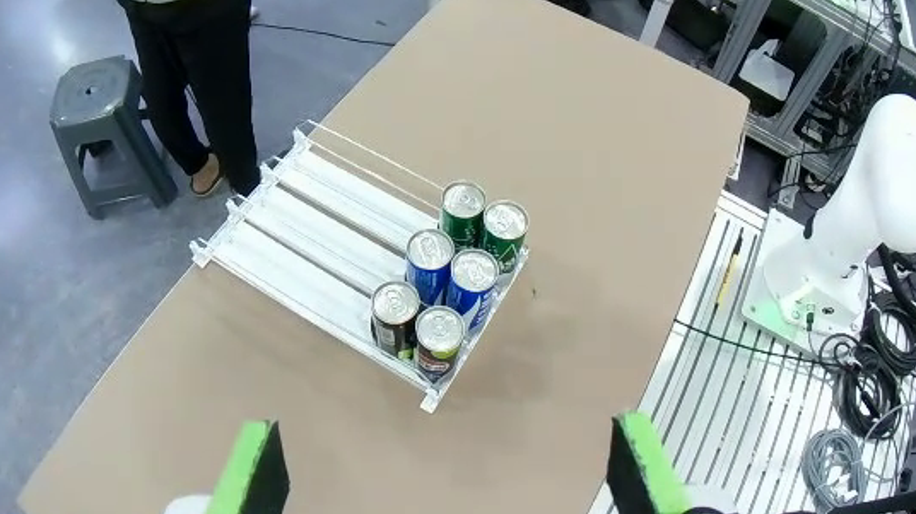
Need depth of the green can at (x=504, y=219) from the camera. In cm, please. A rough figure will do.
68 centimetres
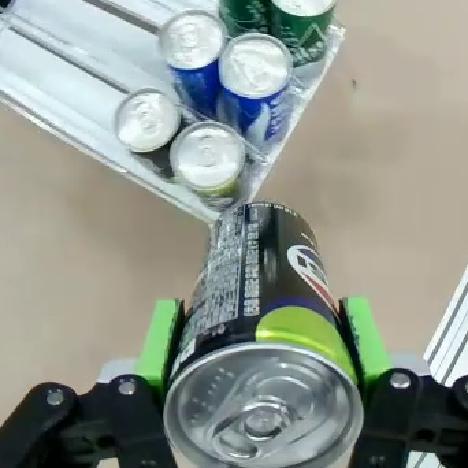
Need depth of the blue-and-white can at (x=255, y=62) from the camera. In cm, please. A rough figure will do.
35 centimetres
